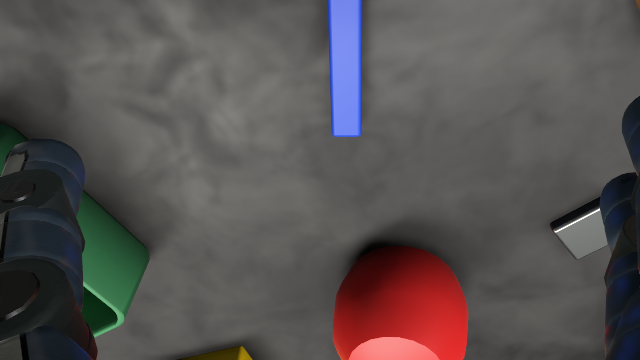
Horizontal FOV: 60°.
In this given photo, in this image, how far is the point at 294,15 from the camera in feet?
0.774

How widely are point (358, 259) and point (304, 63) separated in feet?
0.404

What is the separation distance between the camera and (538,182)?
0.920ft

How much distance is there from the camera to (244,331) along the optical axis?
360mm

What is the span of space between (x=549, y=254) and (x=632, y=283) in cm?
23.1

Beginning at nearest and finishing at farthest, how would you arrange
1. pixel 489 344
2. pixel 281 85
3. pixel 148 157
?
pixel 281 85
pixel 148 157
pixel 489 344

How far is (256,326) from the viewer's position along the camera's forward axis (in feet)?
1.170

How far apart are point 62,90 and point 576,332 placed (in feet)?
1.068

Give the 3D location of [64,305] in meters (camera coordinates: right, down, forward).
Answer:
(-0.037, 0.018, 0.079)

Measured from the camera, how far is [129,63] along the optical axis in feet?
0.828

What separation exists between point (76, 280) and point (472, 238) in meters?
0.248

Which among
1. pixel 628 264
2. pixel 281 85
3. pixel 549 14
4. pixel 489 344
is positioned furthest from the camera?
pixel 489 344

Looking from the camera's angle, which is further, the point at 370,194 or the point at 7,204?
the point at 370,194

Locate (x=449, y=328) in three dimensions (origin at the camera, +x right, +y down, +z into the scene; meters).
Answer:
(0.064, 0.073, 0.271)

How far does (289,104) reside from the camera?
10.28 inches

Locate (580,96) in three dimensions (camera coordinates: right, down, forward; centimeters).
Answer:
(11.9, -3.8, 25.2)

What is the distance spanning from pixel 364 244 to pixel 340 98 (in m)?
0.098

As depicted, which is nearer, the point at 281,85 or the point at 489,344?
the point at 281,85

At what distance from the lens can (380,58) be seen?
0.805ft

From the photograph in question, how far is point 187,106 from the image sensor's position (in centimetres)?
26.4

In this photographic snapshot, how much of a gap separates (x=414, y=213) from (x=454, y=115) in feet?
0.202

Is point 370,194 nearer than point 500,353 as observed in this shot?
Yes

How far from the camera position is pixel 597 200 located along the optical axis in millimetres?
282
